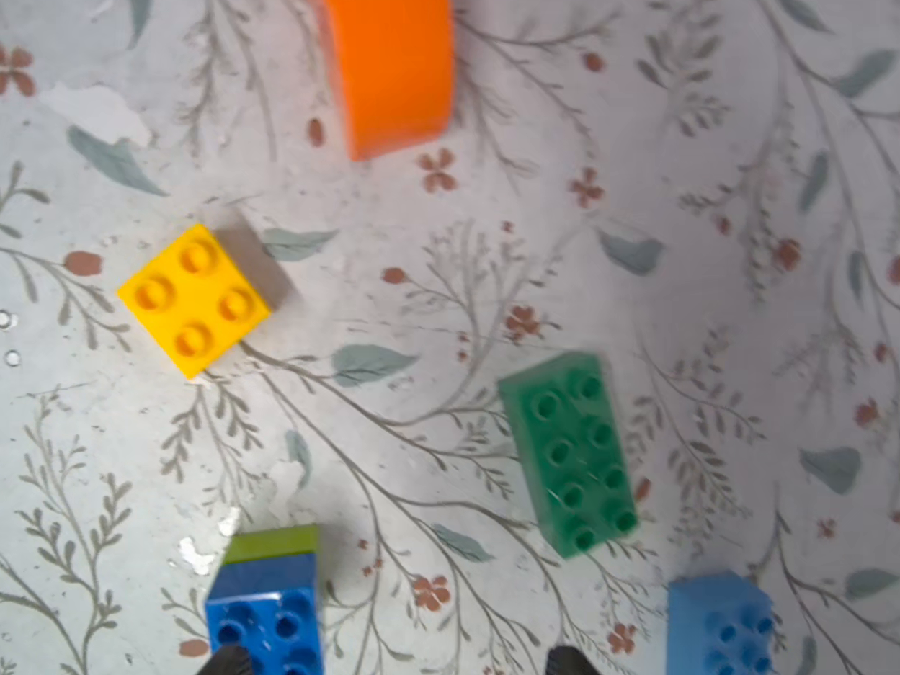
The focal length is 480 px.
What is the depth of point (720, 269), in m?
0.189
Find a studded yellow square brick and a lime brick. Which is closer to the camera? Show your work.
Studded yellow square brick: pixel (195, 298), depth ~ 14.6 cm
Lime brick: pixel (273, 542), depth ~ 17.0 cm
Compare the depths: 14.6 < 17.0
Closer to the camera: studded yellow square brick
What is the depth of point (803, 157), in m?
0.186
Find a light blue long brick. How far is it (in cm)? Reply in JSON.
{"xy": [716, 663], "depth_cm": 19.2}
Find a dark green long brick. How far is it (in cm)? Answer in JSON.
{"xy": [571, 453], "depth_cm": 16.6}
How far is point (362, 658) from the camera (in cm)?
19.4
